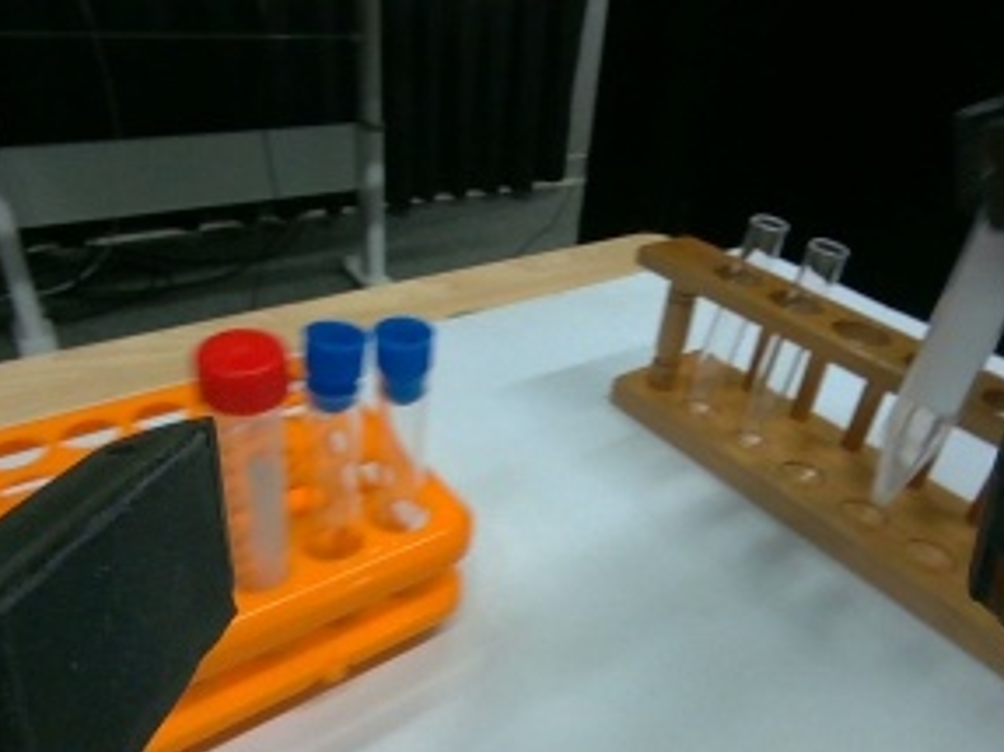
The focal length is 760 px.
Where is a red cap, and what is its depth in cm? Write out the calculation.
Position in the image: (243, 355)
Opposite edges: (197, 372), (285, 372)
Apparent span = 285 - 197 = 88 px
True span ~ 1.8 cm
Distance = focal length * true span / apparent span = 760 * 1.8 / 88 = 15.5 cm
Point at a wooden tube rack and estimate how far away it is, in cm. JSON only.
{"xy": [802, 473], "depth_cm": 33.3}
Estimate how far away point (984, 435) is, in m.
0.249
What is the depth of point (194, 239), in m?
2.007
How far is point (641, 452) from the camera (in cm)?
35.9
